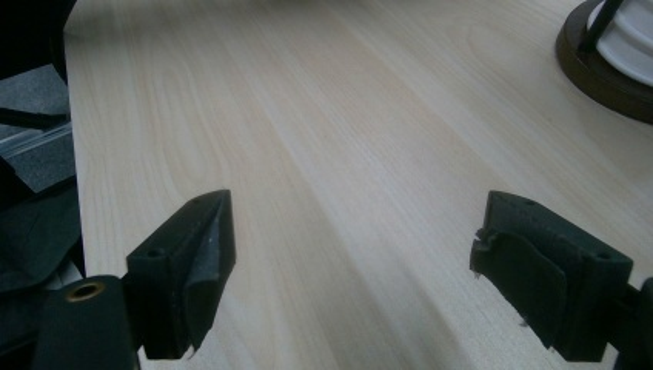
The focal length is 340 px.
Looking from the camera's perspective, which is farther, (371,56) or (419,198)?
(371,56)

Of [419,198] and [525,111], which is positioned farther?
[525,111]

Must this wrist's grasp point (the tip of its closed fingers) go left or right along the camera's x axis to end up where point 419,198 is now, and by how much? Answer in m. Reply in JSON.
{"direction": "right", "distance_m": 0.035}

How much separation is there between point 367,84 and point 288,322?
0.139 meters

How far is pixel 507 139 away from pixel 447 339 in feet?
0.339

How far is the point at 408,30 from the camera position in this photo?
22.4 centimetres

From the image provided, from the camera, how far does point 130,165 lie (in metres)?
0.182

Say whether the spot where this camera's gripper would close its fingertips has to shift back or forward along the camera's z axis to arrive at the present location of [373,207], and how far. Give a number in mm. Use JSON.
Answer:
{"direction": "forward", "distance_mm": 43}

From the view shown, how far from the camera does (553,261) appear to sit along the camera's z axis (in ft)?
0.227

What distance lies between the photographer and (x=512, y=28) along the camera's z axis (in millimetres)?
216

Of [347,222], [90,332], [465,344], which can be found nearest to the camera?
[90,332]

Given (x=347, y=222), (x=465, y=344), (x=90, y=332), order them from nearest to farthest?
(x=90, y=332), (x=465, y=344), (x=347, y=222)

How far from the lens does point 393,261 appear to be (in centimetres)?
14.0

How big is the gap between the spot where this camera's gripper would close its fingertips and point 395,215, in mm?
46

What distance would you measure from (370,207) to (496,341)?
0.071 metres

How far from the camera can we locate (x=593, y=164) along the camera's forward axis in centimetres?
15.6

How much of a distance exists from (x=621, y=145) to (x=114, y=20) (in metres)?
0.346

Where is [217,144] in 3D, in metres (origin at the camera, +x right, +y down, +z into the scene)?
(-0.060, -0.022, 0.185)

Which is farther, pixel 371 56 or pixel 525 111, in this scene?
pixel 371 56

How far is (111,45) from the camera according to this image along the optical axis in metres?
0.245

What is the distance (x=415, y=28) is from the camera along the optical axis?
0.736 feet

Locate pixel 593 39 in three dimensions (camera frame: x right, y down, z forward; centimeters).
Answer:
(13.8, -7.5, 17.2)

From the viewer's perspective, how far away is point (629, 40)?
0.159 m

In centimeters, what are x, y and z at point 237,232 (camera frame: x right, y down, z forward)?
(-4.1, 2.2, 15.4)

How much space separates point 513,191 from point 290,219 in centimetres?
10.3

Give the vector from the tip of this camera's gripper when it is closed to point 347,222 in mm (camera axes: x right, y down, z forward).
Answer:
(1, 11, 40)

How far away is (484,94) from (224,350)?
18.1cm
